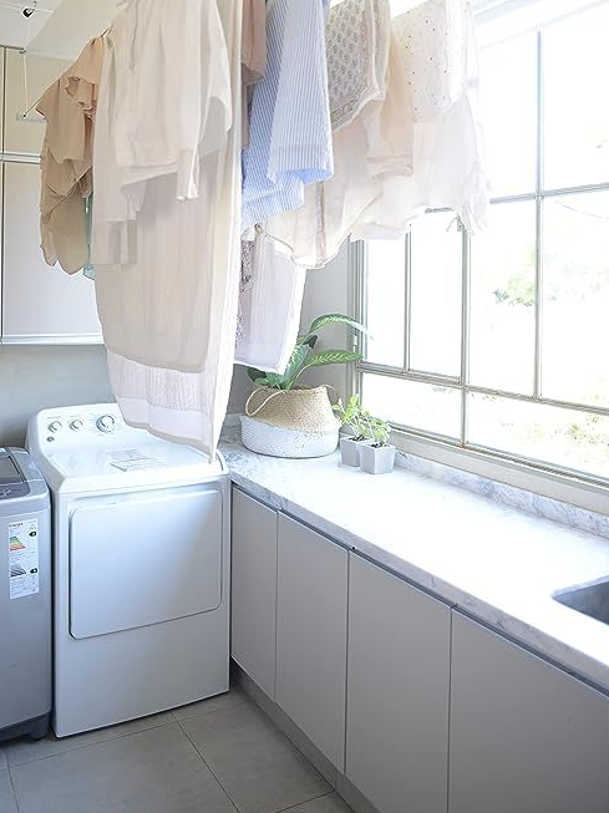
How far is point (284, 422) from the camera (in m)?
3.127
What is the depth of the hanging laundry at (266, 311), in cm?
183.1
